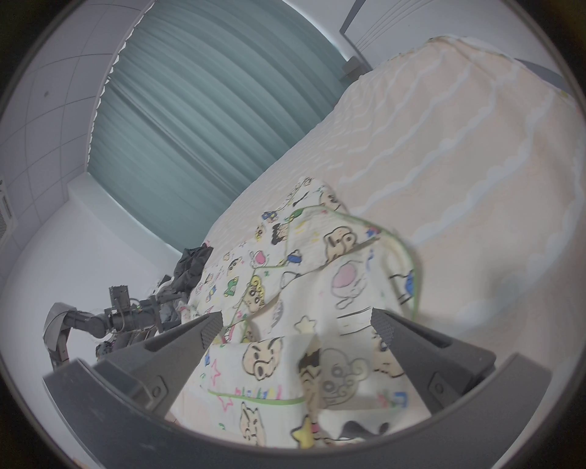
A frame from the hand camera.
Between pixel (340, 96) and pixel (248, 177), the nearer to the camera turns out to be pixel (340, 96).
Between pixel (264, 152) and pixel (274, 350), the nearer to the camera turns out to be pixel (274, 350).
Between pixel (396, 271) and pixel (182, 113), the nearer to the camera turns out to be pixel (396, 271).
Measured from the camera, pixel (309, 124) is 1.291m away.
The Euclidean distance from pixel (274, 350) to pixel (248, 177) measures 1.735m.
